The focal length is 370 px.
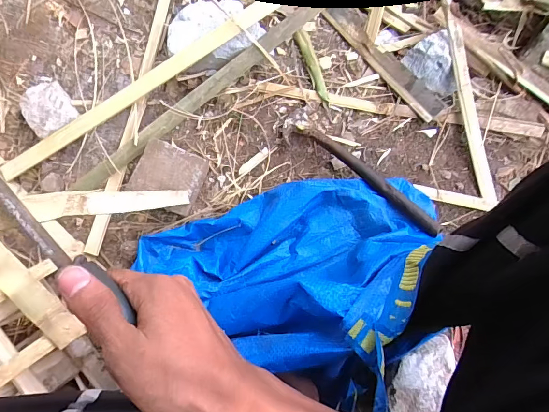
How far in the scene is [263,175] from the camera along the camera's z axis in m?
0.643

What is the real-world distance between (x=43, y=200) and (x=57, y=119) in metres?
0.420

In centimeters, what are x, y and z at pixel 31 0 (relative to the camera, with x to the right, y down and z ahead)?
(-45.0, -38.0, 69.2)

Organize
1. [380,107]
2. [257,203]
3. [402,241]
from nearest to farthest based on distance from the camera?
[402,241] < [257,203] < [380,107]

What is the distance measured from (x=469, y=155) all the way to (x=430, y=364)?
353 mm

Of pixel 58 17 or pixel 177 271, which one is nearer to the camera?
pixel 177 271

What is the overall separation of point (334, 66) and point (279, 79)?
4.10 inches

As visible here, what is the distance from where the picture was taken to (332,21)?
2.276 ft

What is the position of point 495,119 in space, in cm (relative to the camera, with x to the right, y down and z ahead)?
(38.5, -15.1, 65.0)

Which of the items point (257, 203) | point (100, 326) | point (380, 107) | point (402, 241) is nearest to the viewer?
point (100, 326)

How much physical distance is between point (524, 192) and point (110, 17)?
2.394ft

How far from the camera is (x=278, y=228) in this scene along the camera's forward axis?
558mm

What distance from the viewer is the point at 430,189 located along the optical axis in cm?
63.6

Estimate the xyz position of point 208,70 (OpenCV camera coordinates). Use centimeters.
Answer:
(-11.8, -24.0, 66.4)

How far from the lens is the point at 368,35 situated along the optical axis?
26.69 inches

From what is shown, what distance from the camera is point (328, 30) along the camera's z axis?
0.695 metres

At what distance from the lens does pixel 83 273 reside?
0.226 meters

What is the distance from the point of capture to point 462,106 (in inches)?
25.30

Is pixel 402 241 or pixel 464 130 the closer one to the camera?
pixel 402 241

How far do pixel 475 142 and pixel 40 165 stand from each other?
75.5 centimetres

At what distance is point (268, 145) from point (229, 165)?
0.077m

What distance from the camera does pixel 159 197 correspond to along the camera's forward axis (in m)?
0.469

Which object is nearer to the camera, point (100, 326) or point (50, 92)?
point (100, 326)
